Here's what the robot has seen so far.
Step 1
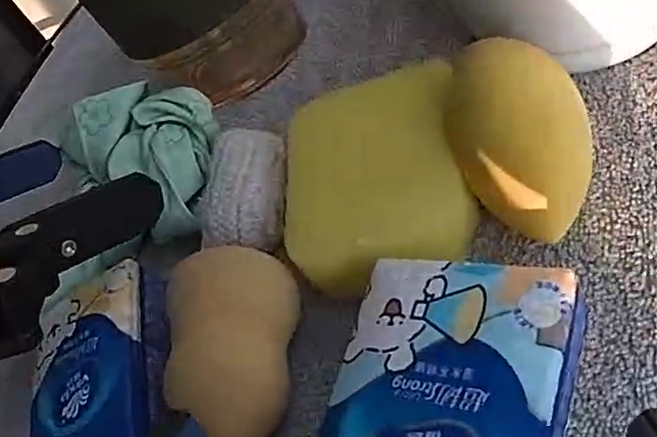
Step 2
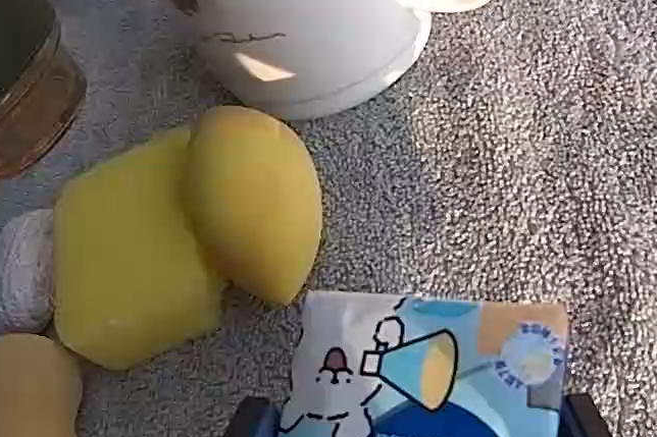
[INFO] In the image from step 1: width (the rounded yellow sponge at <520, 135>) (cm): 4
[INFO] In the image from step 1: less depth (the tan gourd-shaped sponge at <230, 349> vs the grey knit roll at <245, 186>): tan gourd-shaped sponge
